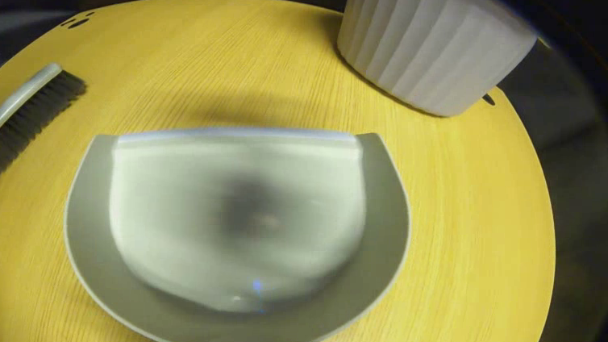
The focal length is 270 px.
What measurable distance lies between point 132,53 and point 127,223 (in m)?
0.242

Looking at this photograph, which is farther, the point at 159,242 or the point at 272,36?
the point at 272,36

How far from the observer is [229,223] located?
0.530 feet

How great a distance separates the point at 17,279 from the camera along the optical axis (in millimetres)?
88

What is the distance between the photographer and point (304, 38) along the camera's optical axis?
0.306 meters

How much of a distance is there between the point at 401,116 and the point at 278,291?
0.755ft

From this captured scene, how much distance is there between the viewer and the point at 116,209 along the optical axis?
146 mm

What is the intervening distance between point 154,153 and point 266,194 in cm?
9.2

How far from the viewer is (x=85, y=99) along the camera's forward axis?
0.189 meters

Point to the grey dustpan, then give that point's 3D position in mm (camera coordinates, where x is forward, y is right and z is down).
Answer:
(234, 218), at (164, -46, 36)

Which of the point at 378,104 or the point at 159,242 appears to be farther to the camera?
the point at 378,104

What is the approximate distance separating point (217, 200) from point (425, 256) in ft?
0.559

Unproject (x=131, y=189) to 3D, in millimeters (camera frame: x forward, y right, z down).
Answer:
(155, -123, 11)

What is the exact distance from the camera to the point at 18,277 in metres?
0.090

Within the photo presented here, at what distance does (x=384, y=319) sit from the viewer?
0.498 feet

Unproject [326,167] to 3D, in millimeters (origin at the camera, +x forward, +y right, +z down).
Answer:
(195, 17, -3)

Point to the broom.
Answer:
[20,118]

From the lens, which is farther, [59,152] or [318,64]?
[318,64]

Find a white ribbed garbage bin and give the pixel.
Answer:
[431,41]

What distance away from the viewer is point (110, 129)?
179 millimetres
